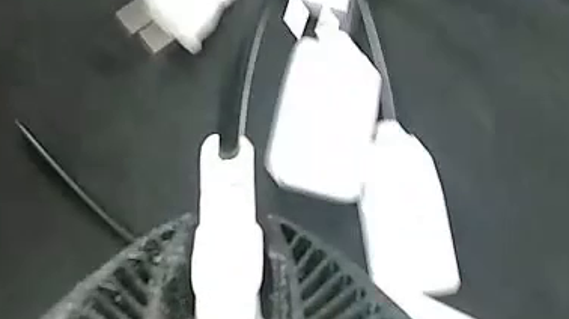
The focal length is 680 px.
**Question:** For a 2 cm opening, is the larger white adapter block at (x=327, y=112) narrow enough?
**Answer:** Nope.

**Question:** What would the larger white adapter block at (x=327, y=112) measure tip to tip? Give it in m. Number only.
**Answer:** 0.059

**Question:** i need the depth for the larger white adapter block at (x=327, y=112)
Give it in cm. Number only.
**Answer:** 24.0

